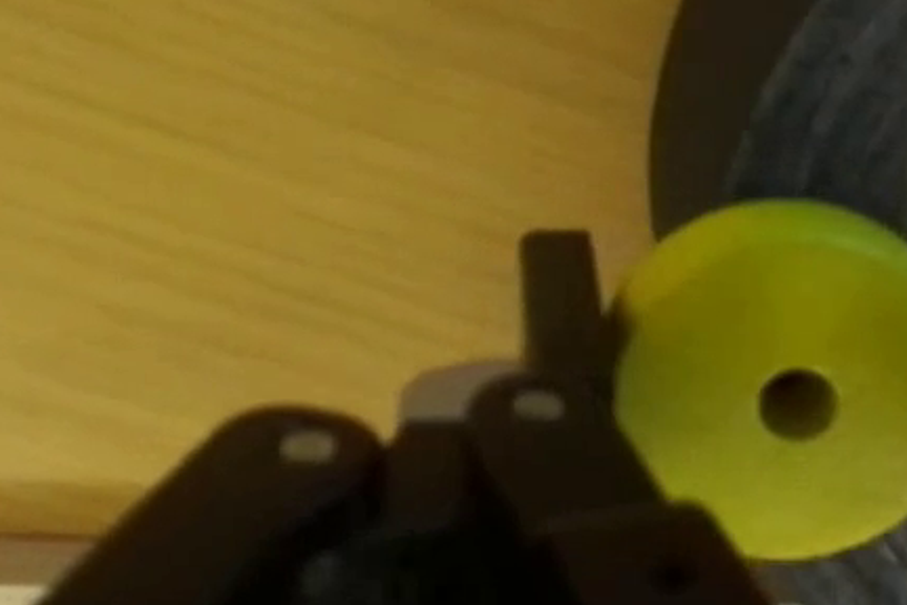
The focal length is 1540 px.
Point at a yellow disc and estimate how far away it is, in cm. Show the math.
Pixel: (792, 330)
Edge pixels: (792, 202), (792, 557)
Apparent size = 557 - 202 = 355 px
True size: about 3.6 cm
Distance = focal length * true size / apparent size = 1540 * 3.6 / 355 = 15.6 cm
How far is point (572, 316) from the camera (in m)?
0.145
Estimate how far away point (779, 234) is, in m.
0.143
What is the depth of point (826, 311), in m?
0.144
